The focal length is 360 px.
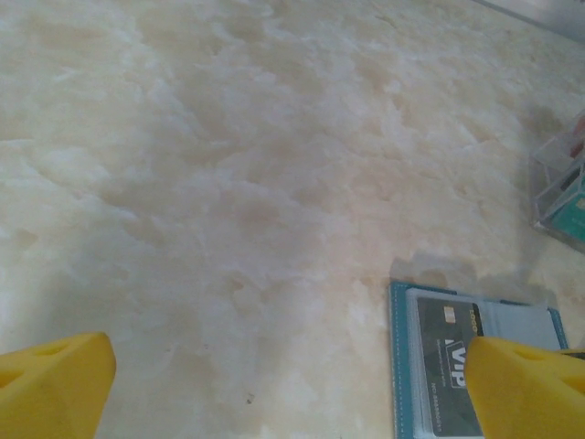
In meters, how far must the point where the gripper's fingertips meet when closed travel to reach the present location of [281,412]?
0.134

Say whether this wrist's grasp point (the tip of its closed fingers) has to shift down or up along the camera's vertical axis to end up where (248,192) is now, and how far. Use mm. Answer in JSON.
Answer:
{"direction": "up", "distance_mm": 56}

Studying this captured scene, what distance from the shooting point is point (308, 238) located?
259 millimetres

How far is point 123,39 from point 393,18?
0.300m

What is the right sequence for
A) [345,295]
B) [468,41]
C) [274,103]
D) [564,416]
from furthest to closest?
1. [468,41]
2. [274,103]
3. [345,295]
4. [564,416]

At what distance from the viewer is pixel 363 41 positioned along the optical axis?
37.7 centimetres

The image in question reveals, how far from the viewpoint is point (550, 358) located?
0.076 metres

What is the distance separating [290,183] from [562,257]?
269 millimetres

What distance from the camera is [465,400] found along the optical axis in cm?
23.1

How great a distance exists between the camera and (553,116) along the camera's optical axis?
432mm

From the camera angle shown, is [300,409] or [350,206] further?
[350,206]

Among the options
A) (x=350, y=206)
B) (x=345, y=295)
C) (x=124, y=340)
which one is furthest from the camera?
(x=350, y=206)

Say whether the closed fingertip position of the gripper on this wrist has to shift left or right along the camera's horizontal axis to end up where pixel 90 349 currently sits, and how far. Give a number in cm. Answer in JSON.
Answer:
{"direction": "left", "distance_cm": 4.7}

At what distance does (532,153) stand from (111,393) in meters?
0.444

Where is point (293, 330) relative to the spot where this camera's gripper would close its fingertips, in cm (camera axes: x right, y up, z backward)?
(0.4, -3.4, -13.4)

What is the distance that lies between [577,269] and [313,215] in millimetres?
263

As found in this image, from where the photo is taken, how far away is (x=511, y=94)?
423mm

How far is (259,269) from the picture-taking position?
23.8 cm

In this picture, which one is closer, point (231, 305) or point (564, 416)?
point (564, 416)

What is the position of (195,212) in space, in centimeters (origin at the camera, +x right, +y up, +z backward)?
(-6.1, 0.7, -24.1)

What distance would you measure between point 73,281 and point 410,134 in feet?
0.977

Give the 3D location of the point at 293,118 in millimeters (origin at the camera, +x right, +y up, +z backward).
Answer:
(6, 87, -302)

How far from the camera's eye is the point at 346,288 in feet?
0.825

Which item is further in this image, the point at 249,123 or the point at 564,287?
the point at 564,287

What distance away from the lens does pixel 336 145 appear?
0.999 ft

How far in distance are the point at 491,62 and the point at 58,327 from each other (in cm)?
51.8

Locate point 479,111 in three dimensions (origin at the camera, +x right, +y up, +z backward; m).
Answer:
(0.211, 0.122, -0.389)
